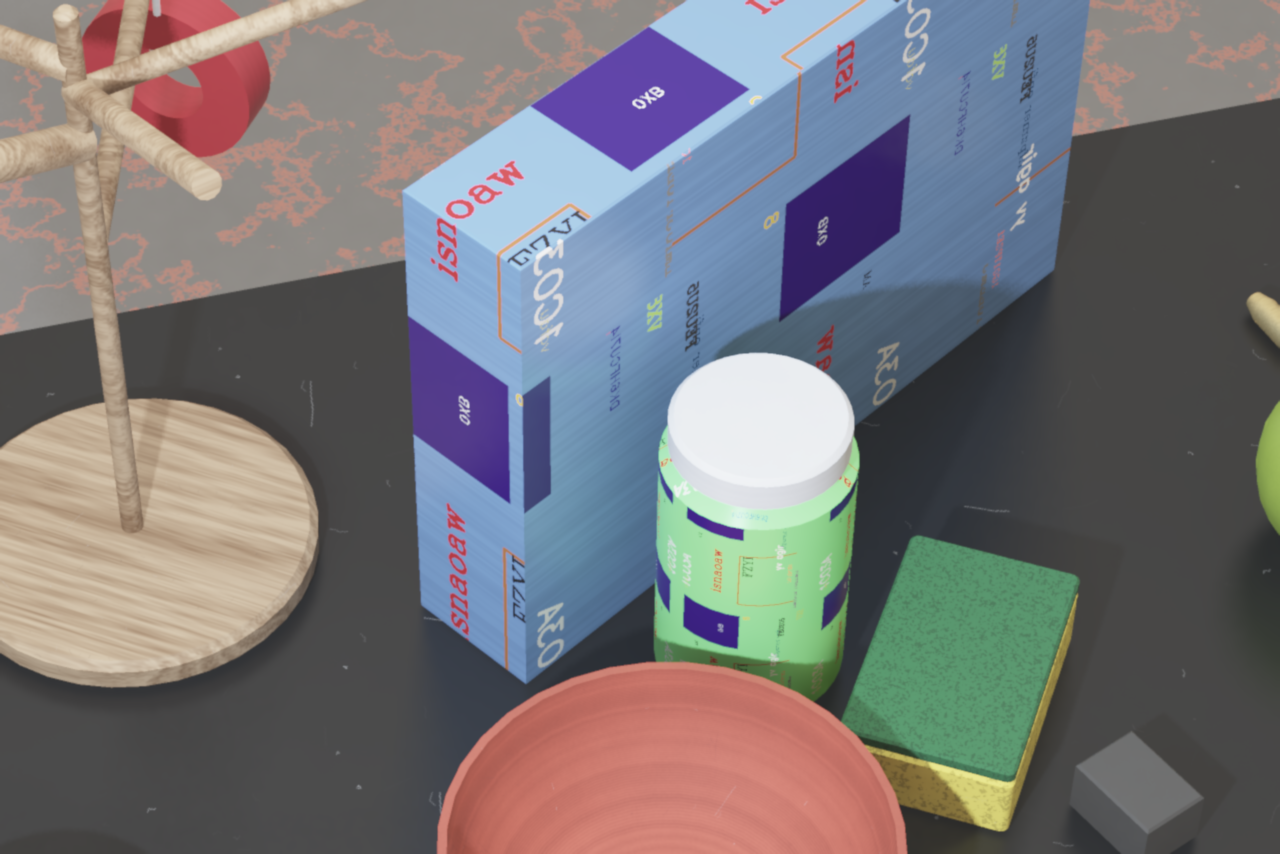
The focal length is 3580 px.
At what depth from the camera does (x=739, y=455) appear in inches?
46.89

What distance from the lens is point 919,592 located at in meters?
1.273

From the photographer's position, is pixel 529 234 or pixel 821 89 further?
pixel 821 89

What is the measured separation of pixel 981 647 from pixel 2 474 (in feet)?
1.214

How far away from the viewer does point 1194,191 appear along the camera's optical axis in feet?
4.828

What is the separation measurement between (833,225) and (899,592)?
0.435ft

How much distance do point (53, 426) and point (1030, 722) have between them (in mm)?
388

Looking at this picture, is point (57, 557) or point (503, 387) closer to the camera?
point (503, 387)

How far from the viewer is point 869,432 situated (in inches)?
54.09

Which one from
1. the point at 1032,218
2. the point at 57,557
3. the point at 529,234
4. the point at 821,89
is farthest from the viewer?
the point at 1032,218

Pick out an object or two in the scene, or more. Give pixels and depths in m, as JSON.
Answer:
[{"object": "sponge", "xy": [962, 678], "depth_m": 1.245}]

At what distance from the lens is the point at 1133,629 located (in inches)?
51.45

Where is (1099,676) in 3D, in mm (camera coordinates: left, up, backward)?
(-166, -90, -1291)

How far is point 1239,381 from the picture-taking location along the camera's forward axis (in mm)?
1396

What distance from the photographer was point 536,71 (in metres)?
2.753

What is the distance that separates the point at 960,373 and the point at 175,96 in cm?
32.1

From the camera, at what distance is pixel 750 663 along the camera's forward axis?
124.5 centimetres

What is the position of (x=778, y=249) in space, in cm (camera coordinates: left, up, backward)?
(-4.9, 6.2, -125.7)
